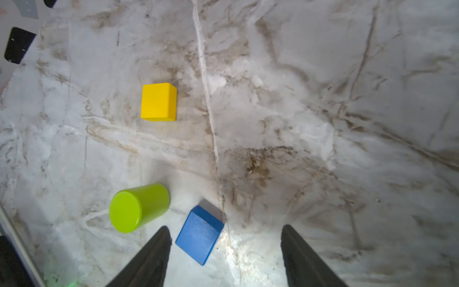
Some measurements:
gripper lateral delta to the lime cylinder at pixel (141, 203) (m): left: 0.063
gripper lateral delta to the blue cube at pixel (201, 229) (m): left: 0.019
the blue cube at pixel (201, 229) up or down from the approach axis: down
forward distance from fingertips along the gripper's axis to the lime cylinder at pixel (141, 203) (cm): 2.7
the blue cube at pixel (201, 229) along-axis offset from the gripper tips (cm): 2.5
